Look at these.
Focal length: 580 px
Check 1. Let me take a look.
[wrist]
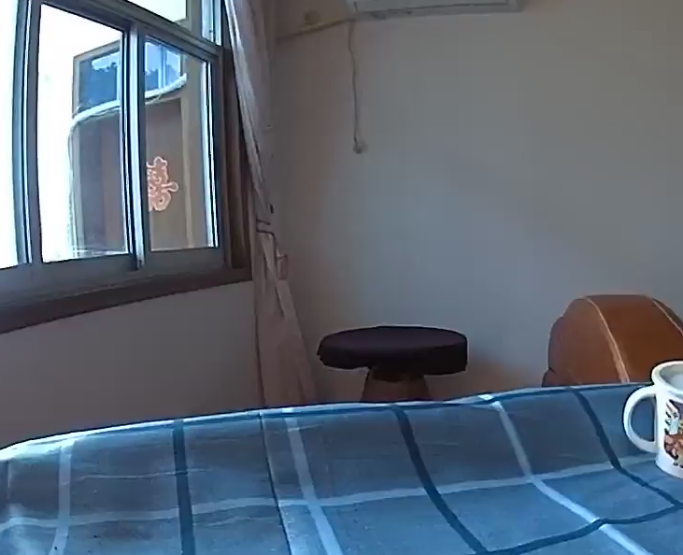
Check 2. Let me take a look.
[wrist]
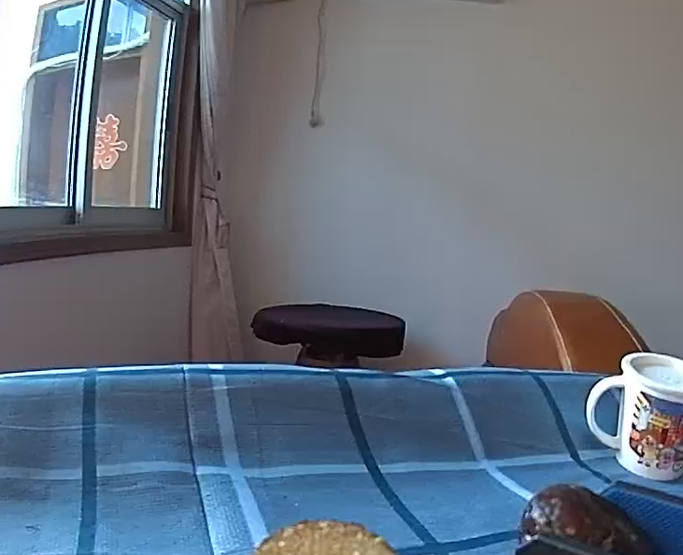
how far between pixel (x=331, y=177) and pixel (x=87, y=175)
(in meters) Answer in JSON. {"estimate_m": 1.15}
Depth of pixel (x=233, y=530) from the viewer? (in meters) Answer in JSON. {"estimate_m": 0.30}
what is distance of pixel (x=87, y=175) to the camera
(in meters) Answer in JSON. {"estimate_m": 1.76}
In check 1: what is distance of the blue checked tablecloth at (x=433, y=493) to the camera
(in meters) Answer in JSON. {"estimate_m": 0.45}
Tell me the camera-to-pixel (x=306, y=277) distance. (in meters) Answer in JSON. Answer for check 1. {"estimate_m": 2.77}
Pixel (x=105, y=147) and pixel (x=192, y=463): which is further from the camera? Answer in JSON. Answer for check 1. {"estimate": "pixel (x=105, y=147)"}
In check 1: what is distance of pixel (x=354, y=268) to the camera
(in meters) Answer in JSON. {"estimate_m": 2.71}
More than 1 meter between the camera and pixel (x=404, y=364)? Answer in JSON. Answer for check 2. {"estimate": true}
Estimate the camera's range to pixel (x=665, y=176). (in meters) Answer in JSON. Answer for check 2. {"estimate_m": 2.33}
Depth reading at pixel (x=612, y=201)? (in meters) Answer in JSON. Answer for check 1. {"estimate_m": 2.37}
